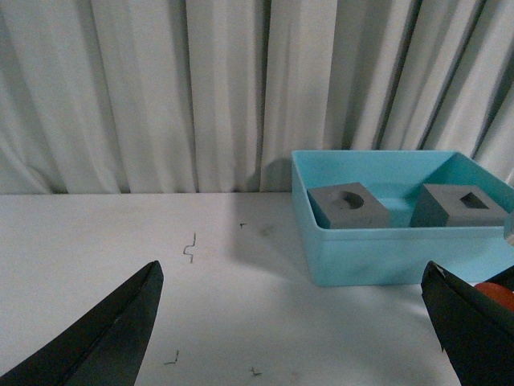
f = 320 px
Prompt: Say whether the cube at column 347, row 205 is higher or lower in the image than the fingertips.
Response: higher

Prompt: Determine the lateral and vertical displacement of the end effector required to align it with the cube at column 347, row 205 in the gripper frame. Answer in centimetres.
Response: right by 12.5 cm, then down by 17.8 cm

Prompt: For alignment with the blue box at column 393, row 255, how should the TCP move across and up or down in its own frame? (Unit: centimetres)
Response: right by 16.1 cm, then down by 19.1 cm

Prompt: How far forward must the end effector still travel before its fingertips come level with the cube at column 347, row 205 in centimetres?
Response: around 32.7 cm

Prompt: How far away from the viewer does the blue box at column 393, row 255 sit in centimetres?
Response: around 39.6 cm

